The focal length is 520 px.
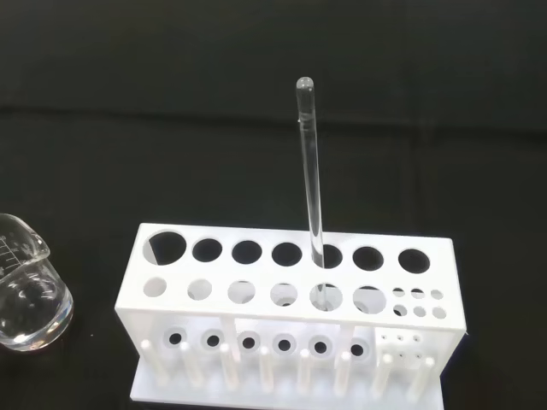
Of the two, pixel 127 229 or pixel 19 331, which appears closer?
pixel 19 331

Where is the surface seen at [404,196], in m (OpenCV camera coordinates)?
(0.126, -0.008, 0.511)

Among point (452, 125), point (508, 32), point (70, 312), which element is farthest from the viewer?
point (508, 32)

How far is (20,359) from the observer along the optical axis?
41.6 centimetres

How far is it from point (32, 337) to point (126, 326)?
96 millimetres

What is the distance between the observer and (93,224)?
0.498 meters

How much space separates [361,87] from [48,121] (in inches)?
14.13

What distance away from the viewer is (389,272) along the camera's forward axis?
1.168 feet

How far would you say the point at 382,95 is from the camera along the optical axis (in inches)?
23.89

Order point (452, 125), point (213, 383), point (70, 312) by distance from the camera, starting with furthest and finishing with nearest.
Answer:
1. point (452, 125)
2. point (70, 312)
3. point (213, 383)

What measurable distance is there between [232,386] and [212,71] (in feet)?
1.291

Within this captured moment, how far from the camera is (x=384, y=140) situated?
560mm

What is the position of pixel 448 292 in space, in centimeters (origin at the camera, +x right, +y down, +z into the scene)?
(11.3, 5.8, 34.6)

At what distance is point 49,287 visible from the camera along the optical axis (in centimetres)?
42.9

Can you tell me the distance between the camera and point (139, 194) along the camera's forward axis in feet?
1.708

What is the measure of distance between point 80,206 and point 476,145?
1.340 ft

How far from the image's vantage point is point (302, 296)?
13.58 inches

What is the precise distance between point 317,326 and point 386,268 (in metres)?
0.093

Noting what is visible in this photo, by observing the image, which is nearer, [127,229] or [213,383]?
[213,383]

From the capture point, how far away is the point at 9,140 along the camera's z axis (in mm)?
572

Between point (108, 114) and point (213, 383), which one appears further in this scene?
point (108, 114)

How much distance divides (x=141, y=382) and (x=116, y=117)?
31.4 centimetres

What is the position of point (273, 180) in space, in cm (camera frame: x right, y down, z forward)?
(-0.3, -2.5, 52.8)
